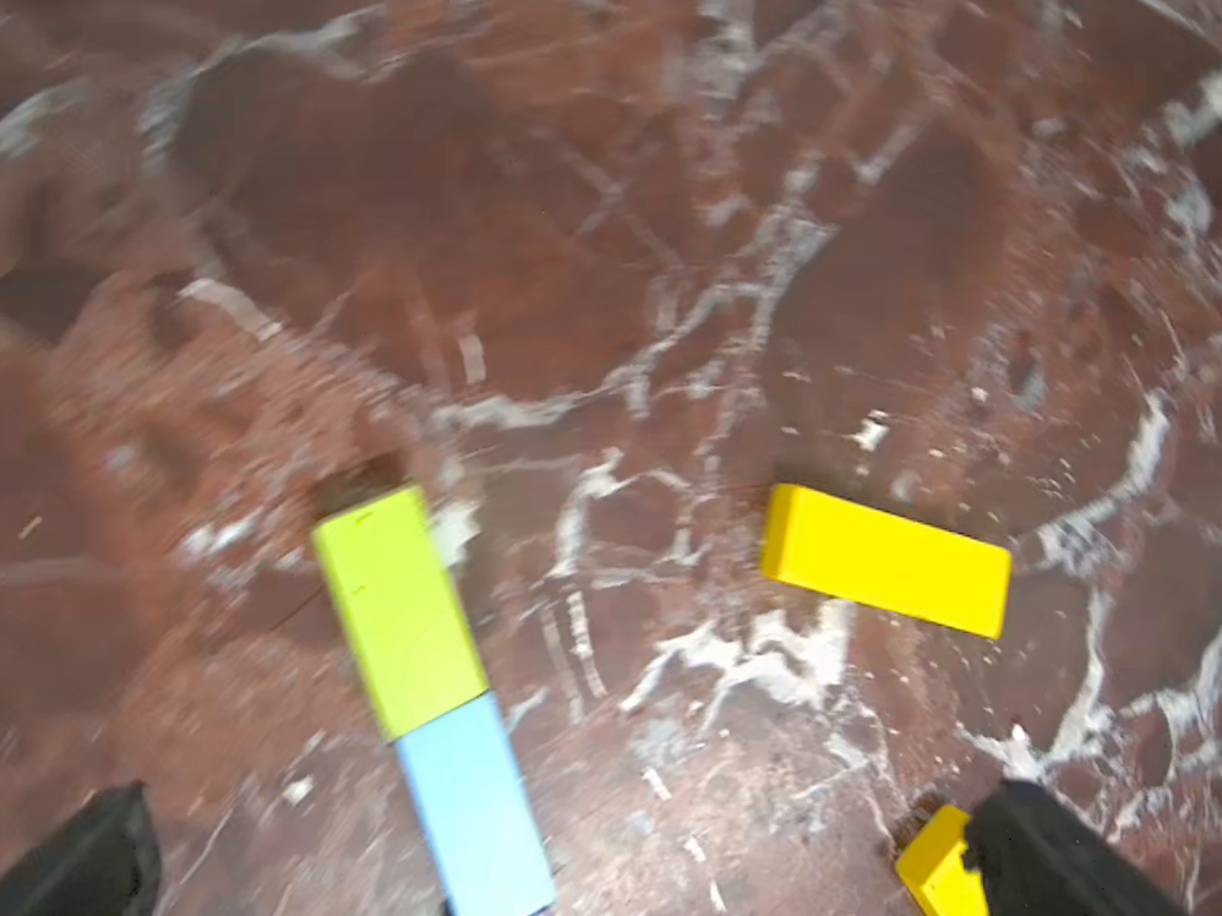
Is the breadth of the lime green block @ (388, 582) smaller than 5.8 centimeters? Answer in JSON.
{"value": true}

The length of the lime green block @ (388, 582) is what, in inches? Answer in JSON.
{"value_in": 2.4}

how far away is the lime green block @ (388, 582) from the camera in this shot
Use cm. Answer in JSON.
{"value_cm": 23.4}

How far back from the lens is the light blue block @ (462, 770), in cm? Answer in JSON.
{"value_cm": 23.5}

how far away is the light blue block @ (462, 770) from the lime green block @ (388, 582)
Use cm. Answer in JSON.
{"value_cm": 5.5}

